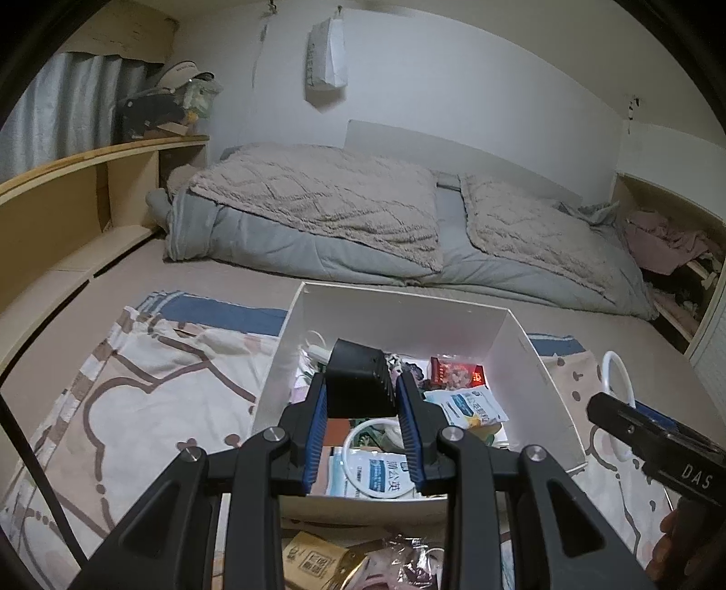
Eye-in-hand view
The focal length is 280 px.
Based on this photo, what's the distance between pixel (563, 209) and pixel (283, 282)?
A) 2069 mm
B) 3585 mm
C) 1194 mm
C)
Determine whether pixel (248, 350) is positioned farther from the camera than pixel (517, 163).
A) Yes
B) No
B)
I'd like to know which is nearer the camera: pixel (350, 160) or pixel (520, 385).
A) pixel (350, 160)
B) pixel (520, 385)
B)
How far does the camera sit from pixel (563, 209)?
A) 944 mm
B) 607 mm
A)
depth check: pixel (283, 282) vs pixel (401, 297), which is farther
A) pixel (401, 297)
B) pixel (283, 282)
B)
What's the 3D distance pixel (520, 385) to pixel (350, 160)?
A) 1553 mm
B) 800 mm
B)
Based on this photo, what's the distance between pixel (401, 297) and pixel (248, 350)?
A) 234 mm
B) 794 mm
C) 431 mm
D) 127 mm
A)
